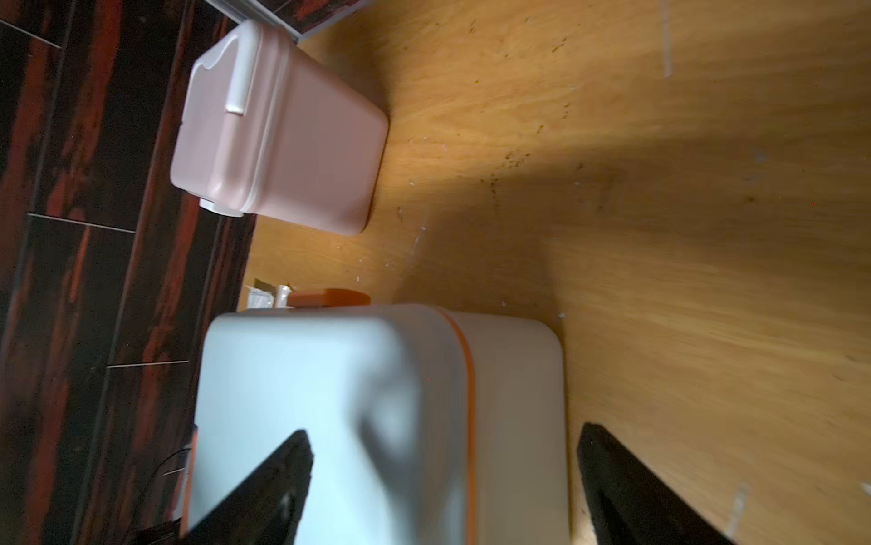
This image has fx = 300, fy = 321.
The gap from the gripper tips to the lid located at (385, 457) is around 3.0 cm.
